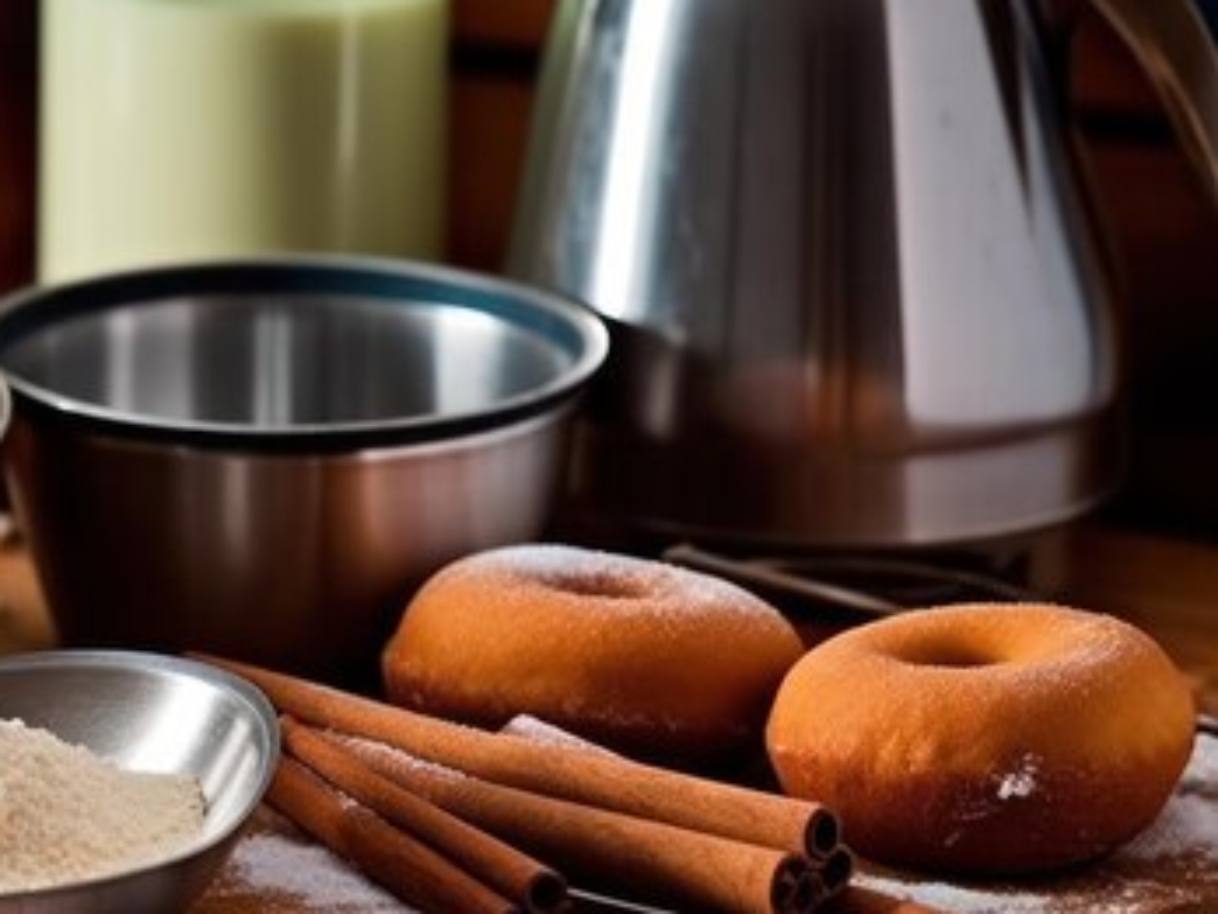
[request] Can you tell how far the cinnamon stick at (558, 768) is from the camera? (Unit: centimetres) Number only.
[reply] 112.5
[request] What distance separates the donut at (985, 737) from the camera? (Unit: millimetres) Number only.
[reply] 1109
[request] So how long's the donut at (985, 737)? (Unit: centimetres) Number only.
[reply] 8.2
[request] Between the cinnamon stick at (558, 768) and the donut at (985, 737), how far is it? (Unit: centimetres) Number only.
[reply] 8.2
